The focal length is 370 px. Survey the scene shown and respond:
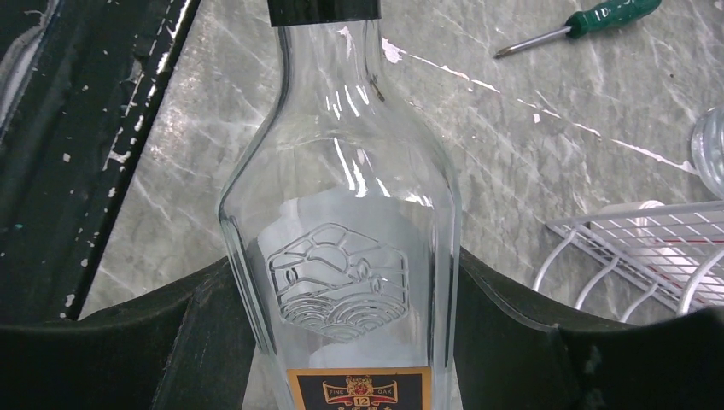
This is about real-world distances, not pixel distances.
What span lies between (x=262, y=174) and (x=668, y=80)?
402 millimetres

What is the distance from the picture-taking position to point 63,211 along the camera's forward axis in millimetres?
202

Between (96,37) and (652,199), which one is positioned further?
(652,199)

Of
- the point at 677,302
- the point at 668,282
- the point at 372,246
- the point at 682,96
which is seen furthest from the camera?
the point at 682,96

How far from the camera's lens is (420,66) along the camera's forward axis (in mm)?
270

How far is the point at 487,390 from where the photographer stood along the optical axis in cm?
9.1

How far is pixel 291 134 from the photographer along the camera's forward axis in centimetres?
9.1

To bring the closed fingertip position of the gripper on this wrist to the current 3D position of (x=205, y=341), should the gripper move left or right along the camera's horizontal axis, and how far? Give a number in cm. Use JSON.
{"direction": "left", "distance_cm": 3.6}

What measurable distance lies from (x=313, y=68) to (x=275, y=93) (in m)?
0.162

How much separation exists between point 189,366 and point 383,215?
0.057 metres

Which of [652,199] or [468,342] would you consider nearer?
[468,342]

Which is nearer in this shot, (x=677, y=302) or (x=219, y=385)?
(x=219, y=385)

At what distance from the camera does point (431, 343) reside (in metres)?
0.111

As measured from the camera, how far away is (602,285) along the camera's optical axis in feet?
0.956

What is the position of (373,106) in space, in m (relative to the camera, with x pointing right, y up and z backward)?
(0.001, 0.025, -0.094)

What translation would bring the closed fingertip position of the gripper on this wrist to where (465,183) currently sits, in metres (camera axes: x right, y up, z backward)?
(0.076, 0.033, -0.120)

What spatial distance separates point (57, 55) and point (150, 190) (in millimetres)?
91

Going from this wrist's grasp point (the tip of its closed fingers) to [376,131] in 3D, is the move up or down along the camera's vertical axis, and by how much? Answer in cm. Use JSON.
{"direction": "up", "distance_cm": 3.6}

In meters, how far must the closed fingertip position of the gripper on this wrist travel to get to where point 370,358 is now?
0.048

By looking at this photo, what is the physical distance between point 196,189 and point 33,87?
0.101 m

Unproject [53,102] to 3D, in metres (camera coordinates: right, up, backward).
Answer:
(-0.177, 0.057, -0.205)

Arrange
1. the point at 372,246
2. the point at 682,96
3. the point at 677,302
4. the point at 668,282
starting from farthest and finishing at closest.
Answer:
1. the point at 682,96
2. the point at 677,302
3. the point at 668,282
4. the point at 372,246

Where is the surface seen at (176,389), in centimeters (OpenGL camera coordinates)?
(-4.2, -4.0, -7.9)

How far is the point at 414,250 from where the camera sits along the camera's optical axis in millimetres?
96

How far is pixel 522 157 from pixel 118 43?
282mm

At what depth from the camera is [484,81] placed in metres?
0.283

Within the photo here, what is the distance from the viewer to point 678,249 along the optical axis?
0.234 metres
